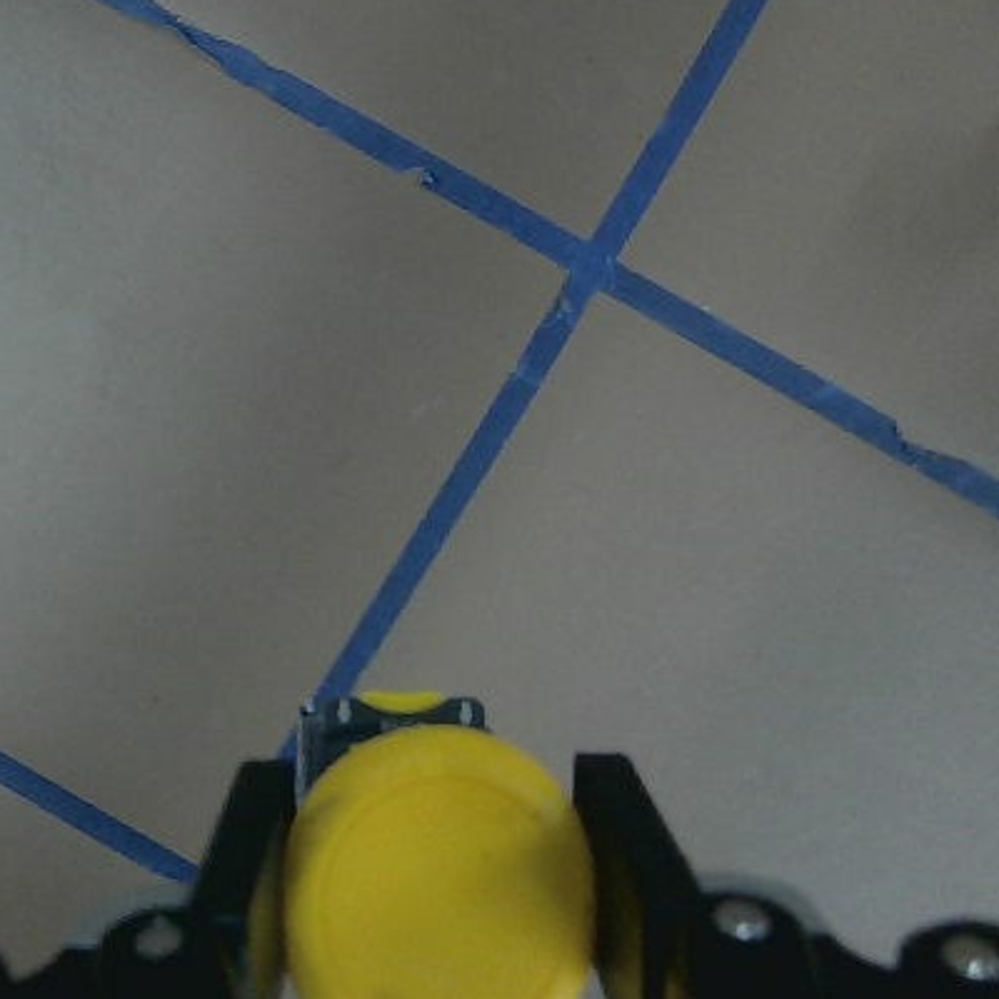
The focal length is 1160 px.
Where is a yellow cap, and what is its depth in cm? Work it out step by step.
Position in the image: (440, 860)
Opposite edges: (288, 867), (590, 867)
Apparent size = 590 - 288 = 302 px
True size ~ 3.7 cm
Distance = focal length * true size / apparent size = 1160 * 3.7 / 302 = 14.2 cm
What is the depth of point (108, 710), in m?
0.383
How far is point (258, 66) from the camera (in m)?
0.354
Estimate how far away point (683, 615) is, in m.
0.363
